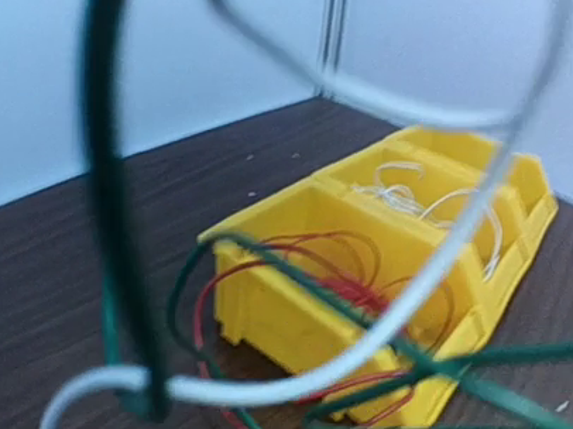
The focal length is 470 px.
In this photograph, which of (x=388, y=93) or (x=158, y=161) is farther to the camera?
(x=388, y=93)

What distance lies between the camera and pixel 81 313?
0.330m

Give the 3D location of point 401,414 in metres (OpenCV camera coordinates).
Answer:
(0.062, 0.107, 0.235)

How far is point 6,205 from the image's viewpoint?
43.9 cm

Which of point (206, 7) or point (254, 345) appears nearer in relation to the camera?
point (254, 345)

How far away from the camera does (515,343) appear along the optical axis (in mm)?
346

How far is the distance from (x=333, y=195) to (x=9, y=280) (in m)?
0.277

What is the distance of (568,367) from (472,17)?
0.522 m

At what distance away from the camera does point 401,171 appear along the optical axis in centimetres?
44.3

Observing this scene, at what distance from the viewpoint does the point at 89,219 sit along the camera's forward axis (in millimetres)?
432

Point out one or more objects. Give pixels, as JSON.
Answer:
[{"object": "white cable", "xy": [387, 323]}, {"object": "thin dark green cable", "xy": [116, 223]}]

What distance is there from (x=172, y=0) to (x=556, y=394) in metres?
0.577

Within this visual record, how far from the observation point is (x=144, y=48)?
53.7 cm

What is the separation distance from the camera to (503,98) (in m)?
0.651

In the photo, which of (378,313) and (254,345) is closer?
(254,345)

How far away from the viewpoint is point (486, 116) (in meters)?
0.679

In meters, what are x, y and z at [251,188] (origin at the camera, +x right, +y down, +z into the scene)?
(-0.037, -0.028, 0.513)

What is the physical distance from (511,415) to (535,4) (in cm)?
55.0
